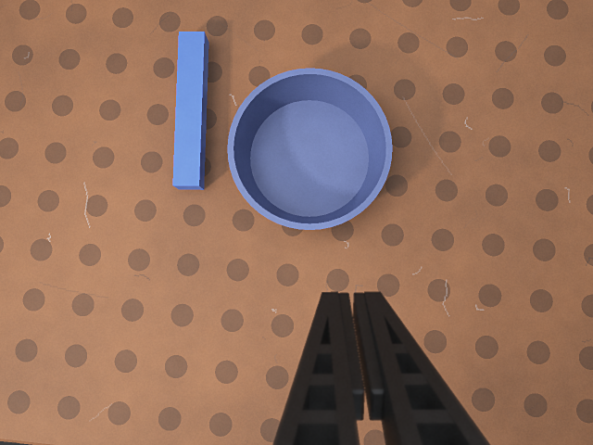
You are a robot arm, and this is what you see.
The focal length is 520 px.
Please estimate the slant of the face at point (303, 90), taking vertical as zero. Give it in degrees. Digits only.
17
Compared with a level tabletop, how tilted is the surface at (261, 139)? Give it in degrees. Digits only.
0
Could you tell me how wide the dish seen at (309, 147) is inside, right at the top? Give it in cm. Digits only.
8
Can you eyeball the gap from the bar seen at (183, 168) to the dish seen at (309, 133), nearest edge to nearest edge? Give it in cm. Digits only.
2
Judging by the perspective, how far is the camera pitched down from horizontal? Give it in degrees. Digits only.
84
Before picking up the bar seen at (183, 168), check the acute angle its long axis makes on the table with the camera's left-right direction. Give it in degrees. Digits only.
89
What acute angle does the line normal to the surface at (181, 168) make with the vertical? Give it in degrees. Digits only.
0
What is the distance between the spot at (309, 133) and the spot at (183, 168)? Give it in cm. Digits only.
7
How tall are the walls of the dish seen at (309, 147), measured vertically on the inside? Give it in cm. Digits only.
2
